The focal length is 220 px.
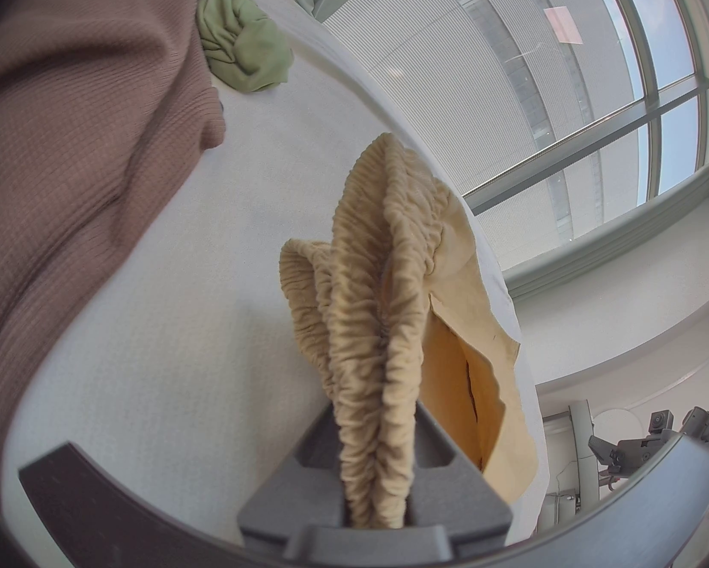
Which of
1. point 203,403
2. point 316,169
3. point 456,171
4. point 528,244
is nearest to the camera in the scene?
point 203,403

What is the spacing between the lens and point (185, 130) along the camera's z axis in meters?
0.07

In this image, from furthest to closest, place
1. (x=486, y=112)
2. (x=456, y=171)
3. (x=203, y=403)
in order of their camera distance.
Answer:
(x=456, y=171), (x=486, y=112), (x=203, y=403)

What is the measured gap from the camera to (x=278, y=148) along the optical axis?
0.13 meters

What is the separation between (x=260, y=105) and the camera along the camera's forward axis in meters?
0.13

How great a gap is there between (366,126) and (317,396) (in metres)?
0.34

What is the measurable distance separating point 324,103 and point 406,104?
1.02 meters

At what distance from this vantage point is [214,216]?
86mm

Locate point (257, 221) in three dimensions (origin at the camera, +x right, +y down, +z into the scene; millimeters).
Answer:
(-48, -30, 103)

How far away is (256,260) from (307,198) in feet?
0.20

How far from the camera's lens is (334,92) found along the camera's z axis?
9.67 inches

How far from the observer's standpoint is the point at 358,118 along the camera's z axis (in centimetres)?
27.3

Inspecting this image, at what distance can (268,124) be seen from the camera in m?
0.13

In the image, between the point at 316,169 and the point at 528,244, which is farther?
the point at 528,244

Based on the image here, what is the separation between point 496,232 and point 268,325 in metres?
1.67

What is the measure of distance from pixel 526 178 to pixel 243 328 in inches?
60.36

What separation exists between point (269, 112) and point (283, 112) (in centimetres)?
1.7

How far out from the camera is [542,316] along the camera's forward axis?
59.85 inches

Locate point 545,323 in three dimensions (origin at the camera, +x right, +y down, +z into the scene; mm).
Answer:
(1597, 358, 1478)

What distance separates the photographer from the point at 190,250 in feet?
0.25

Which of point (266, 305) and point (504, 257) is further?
point (504, 257)

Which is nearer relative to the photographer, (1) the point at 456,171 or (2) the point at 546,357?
(1) the point at 456,171

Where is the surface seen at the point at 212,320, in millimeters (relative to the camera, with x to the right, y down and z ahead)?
(-52, 14, 74)
